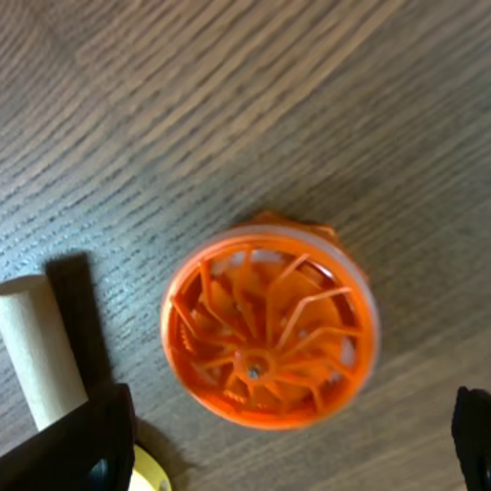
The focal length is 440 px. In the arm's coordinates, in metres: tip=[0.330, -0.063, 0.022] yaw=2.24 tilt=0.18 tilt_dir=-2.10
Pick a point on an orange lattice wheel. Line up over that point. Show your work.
Orange lattice wheel: at (272, 318)
Where the gripper would land: (307, 386)
Error right in the picture ~ -0.008 m
Error up in the picture ~ 0.018 m
Picture right, in the arm's axes = (cos(yaw), sin(yaw)) = (cos(2.24), sin(2.24)) = (-0.620, 0.784)
Picture up, in the arm's axes = (-sin(yaw), cos(yaw)) = (-0.784, -0.620)
Move = error right * picture right + error up * picture up = -0.008 * (-0.620, 0.784) + 0.018 * (-0.784, -0.620) = (-0.009, -0.017) m
Goal = tip + move = (0.330, -0.063) + (-0.009, -0.017) = (0.321, -0.080) m
Length of the move = sqrt((-0.009)**2 + (-0.017)**2) = 0.019 m
Lined up before moving (within 0.02 m)? 0.019 < 0.02, so yes
